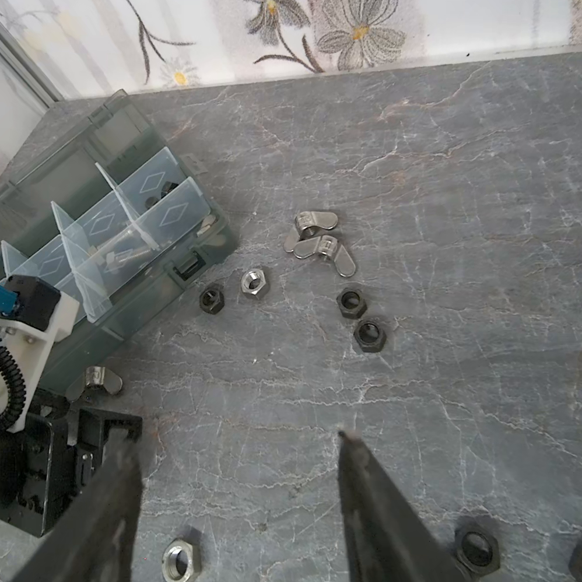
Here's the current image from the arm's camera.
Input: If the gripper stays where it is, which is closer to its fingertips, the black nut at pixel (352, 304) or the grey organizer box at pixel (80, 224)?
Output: black nut
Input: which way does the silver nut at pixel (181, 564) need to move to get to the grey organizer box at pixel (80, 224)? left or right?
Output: left
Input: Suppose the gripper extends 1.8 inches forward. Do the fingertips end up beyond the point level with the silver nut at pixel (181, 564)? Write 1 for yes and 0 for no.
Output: 0
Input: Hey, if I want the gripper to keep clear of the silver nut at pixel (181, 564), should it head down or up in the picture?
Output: up
